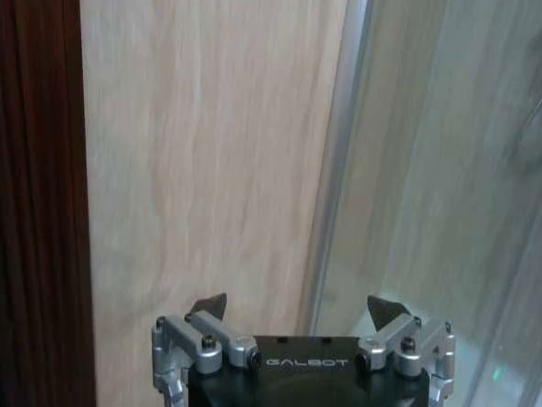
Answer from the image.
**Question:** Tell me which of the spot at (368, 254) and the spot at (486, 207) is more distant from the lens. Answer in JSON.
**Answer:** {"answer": "spot at (368, 254)"}

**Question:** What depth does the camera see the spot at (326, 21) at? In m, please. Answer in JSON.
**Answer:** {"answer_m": 0.55}

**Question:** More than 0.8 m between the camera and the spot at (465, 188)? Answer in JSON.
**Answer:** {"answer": false}

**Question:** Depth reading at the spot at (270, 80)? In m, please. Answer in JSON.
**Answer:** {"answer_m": 0.47}

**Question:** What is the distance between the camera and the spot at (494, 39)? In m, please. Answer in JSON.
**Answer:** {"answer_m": 0.48}

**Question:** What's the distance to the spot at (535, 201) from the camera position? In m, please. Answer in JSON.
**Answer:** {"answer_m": 0.47}

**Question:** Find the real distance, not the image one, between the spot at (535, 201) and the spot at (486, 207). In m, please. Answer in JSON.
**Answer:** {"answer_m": 0.07}

